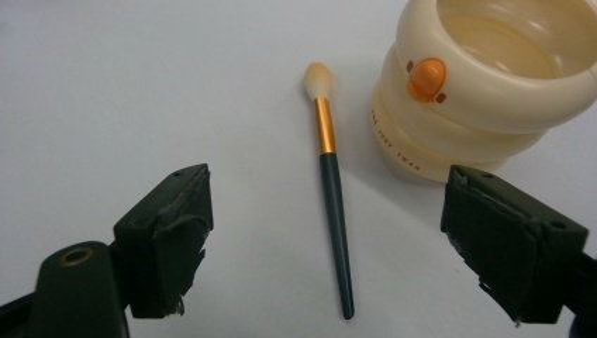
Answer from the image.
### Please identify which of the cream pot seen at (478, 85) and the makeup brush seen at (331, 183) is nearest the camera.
The cream pot is in front.

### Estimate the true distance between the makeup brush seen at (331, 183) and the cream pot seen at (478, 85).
Just about 10.3 centimetres.

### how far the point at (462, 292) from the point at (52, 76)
Looks like 35.0 centimetres.

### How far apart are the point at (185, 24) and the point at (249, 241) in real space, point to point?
That's roughly 21.0 centimetres.

